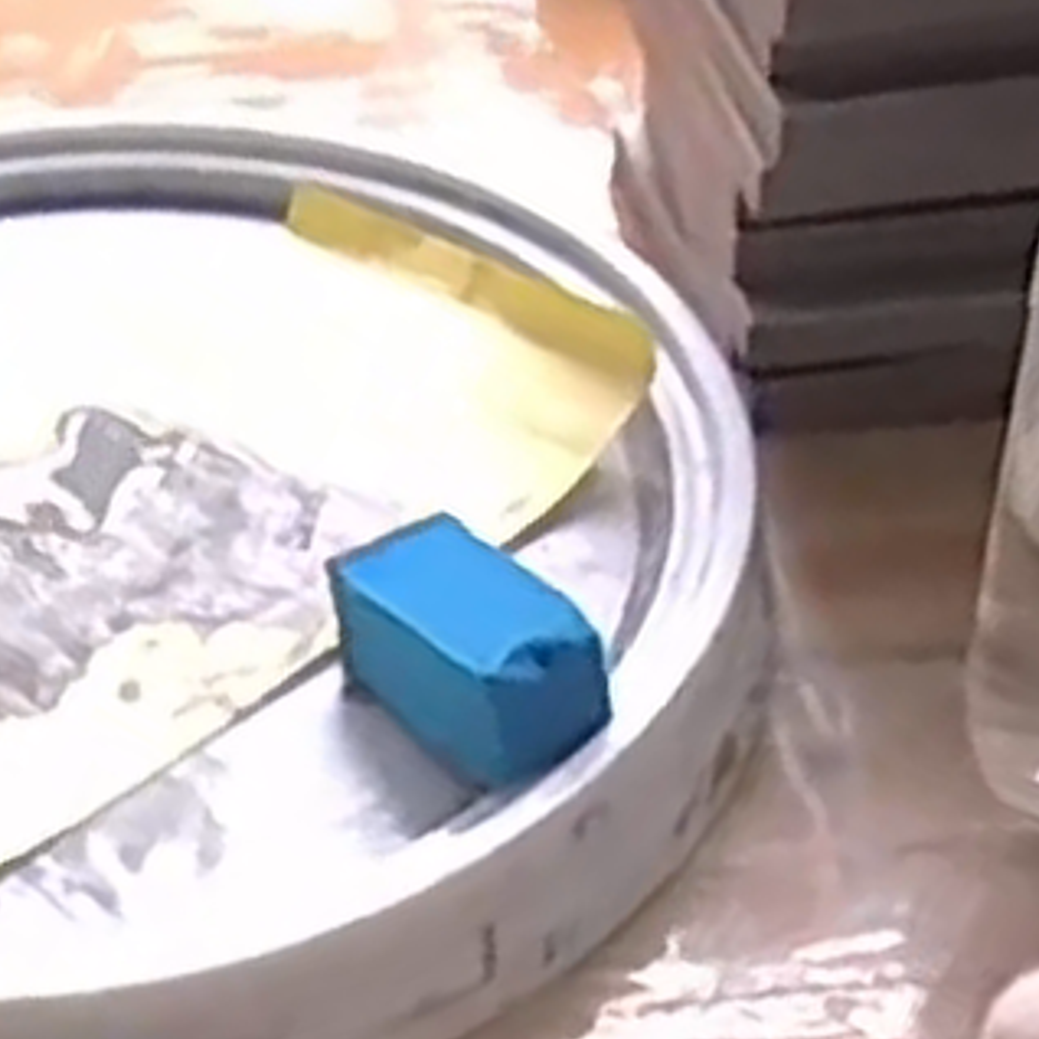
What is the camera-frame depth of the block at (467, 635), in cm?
42.3
